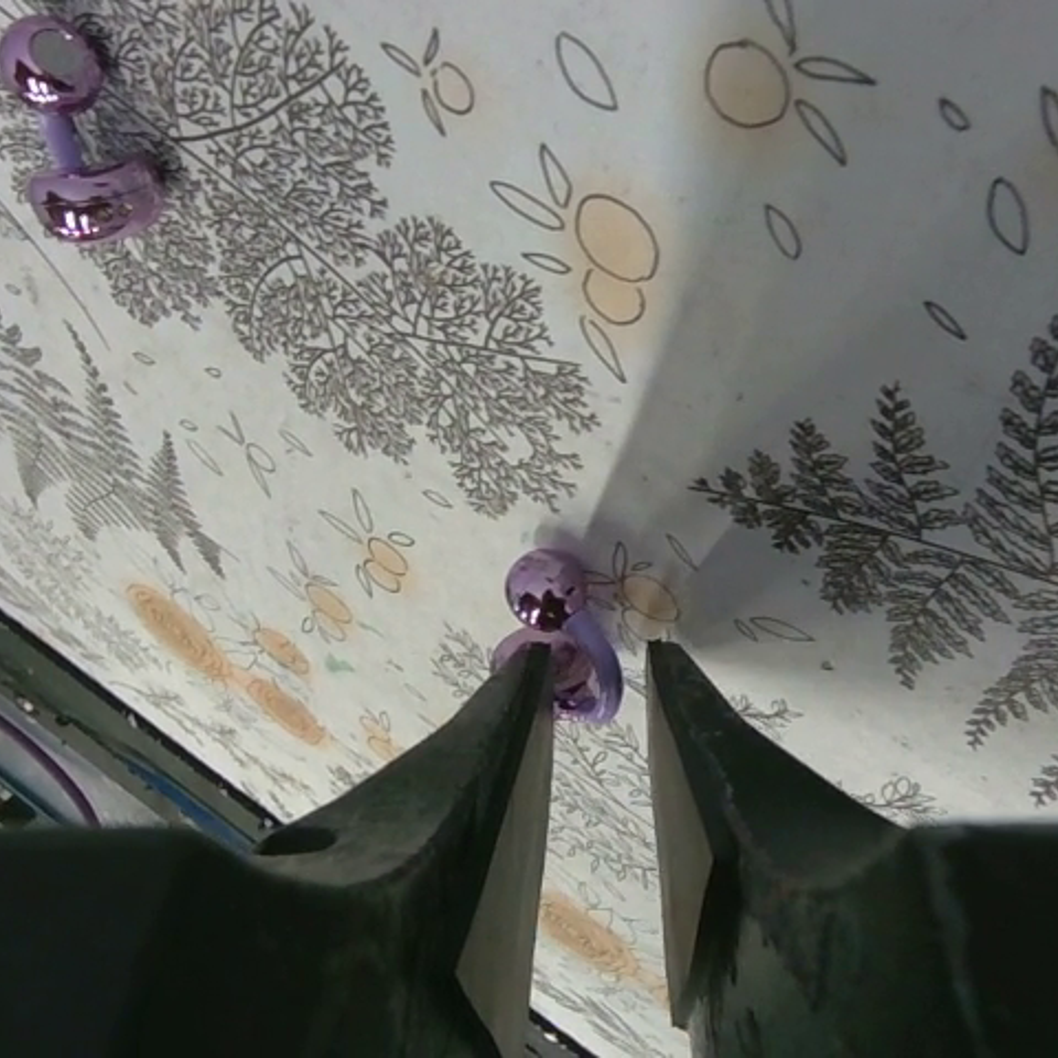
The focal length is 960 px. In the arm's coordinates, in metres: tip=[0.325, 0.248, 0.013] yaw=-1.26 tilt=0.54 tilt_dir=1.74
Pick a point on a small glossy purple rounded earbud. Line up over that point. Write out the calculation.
Small glossy purple rounded earbud: pixel (91, 199)
Going straight down, the gripper lands at: (614, 636)
Offset right in the image ~ -0.081 m
Offset up in the image ~ 0.059 m
Image right, in the arm's axes = (cos(yaw), sin(yaw)) = (cos(-1.26), sin(-1.26)) = (0.306, -0.952)
Image up, in the arm's axes = (-sin(yaw), cos(yaw)) = (0.952, 0.306)
Move = offset right * image right + offset up * image up = -0.081 * (0.306, -0.952) + 0.059 * (0.952, 0.306) = (0.031, 0.095) m
Goal = tip + move = (0.325, 0.248) + (0.031, 0.095) = (0.356, 0.343) m
Length of the move = sqrt(0.031**2 + 0.095**2) = 0.100 m
Lined up already (within 0.02 m)? 0.100 >= 0.02, so no
